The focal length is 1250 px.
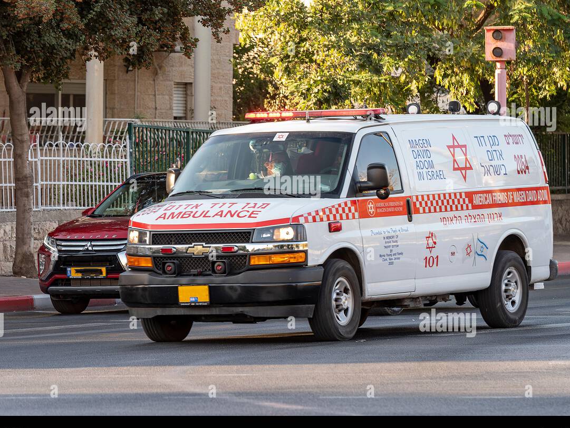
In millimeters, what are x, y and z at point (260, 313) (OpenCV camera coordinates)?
(-222, 888, 11176)

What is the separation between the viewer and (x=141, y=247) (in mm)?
11814

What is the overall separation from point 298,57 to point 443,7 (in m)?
3.21

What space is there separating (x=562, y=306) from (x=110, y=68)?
66.8 ft

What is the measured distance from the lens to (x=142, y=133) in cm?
2390

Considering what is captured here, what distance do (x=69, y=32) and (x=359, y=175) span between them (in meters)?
8.72

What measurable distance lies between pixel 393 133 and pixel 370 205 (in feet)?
3.23

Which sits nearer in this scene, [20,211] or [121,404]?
[121,404]

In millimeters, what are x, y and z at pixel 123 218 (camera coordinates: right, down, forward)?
(-2228, 65, 17185)

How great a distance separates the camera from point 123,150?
77.8 feet

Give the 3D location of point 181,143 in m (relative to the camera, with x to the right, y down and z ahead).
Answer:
(-2.06, -1.41, 24.84)

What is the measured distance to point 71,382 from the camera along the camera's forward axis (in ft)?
31.2

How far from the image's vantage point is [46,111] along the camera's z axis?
3350 centimetres

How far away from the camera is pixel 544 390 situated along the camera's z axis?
29.0 feet

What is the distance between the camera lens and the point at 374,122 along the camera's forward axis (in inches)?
491

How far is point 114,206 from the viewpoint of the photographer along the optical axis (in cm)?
1794

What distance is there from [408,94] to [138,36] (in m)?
10.5

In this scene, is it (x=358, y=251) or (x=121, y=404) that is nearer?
(x=121, y=404)

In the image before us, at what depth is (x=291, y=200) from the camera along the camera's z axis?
11531 millimetres
